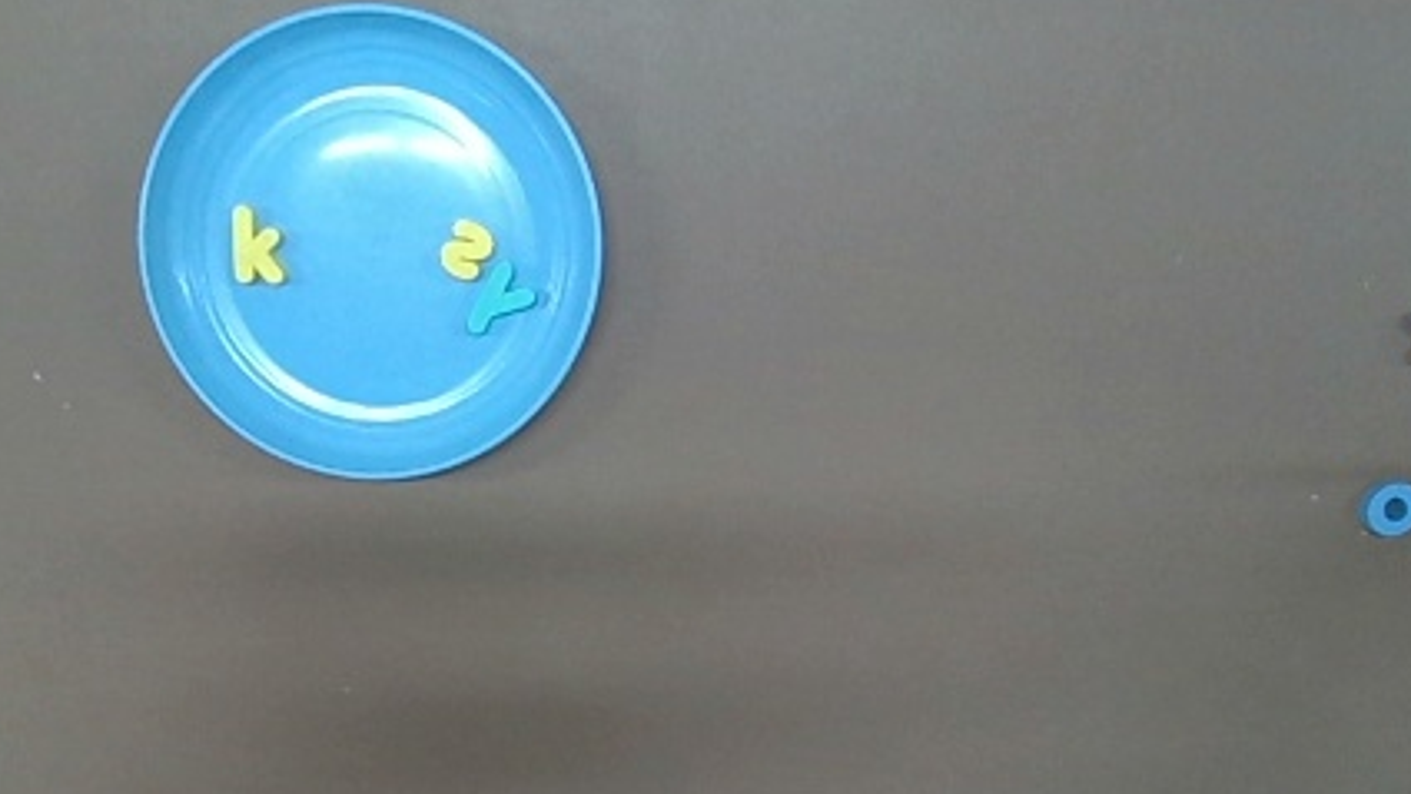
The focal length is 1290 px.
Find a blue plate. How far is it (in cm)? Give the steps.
Pixel: (214, 347)
Opposite edges: (370, 4), (370, 480)
Apparent size = 480 - 4 = 476 px
Actual size ~ 19.9 cm
Depth = focal length * actual size / apparent size = 1290 * 19.9 / 476 = 53.9 cm
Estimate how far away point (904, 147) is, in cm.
55.3
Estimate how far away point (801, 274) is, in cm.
56.7
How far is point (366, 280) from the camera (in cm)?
56.7
